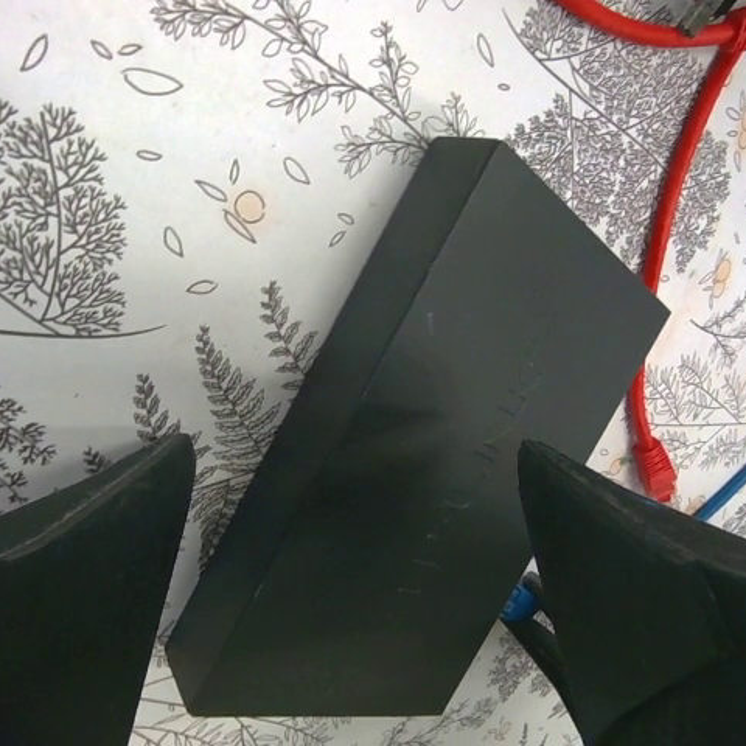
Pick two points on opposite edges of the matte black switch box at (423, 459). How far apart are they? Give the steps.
Real size: about 15.5 cm
Edges: (285, 713), (562, 204)
Apparent size = sqrt((562 - 285)^2 + (713 - 204)^2) = 579 px
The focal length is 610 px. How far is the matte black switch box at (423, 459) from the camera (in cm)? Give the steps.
Depth = focal length * real size / apparent size = 610 * 15.5 / 579 = 16.3 cm
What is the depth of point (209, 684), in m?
0.148
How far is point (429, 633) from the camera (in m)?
0.187
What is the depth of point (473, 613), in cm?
19.6
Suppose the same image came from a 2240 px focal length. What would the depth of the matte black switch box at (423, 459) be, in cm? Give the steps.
Depth = focal length * real size / apparent size = 2240 * 15.5 / 579 = 60.0 cm
